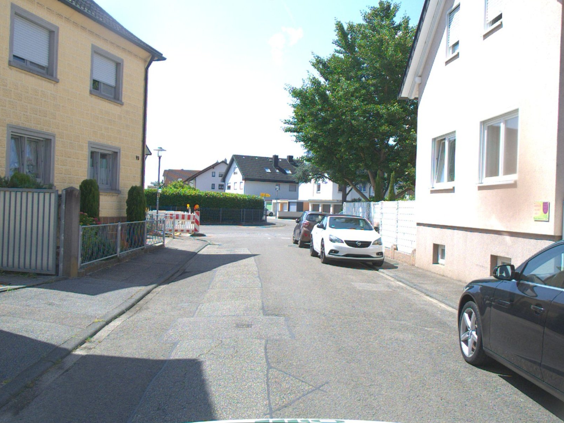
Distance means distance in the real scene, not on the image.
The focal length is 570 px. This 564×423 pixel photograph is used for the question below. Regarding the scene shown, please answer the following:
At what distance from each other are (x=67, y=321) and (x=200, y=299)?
2.83 m

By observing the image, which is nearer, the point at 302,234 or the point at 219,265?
the point at 219,265

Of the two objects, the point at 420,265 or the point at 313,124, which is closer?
the point at 420,265

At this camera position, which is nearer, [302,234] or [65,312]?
[65,312]

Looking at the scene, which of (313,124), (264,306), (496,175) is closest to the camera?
(264,306)

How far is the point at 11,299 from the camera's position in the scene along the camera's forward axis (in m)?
8.57

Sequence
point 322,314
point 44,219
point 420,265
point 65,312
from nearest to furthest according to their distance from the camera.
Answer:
point 65,312 → point 322,314 → point 44,219 → point 420,265

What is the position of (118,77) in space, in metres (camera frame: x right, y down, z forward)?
(-5.49, -4.32, 19.05)

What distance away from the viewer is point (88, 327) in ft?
23.6

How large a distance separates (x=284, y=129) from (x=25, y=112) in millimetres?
16350

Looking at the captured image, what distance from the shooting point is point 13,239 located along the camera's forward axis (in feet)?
37.4

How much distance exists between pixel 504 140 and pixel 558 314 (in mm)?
8089

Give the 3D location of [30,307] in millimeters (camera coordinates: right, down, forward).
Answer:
(-3528, 1282, 7914)

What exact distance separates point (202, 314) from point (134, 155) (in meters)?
13.0

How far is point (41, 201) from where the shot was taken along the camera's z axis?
11.2 m

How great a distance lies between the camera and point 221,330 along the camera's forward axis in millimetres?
7140

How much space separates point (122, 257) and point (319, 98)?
1363 centimetres

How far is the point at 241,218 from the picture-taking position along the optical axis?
4846cm

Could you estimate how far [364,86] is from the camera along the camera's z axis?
2627 cm

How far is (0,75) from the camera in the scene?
13.6 meters

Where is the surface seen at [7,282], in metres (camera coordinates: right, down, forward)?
(-4.95, 1.22, 10.15)

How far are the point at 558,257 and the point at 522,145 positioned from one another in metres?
6.47

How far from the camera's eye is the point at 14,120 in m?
14.1
